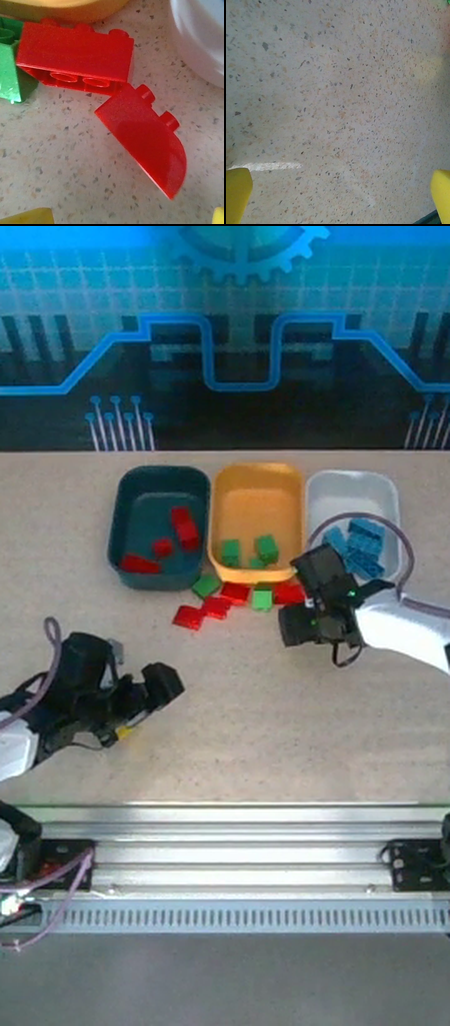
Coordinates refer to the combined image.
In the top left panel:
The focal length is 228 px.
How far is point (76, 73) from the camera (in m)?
0.094
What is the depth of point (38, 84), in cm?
12.6
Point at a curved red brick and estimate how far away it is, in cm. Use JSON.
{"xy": [143, 138], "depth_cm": 9.2}
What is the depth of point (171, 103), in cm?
12.4
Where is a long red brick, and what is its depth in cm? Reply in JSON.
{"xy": [76, 57], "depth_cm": 9.4}
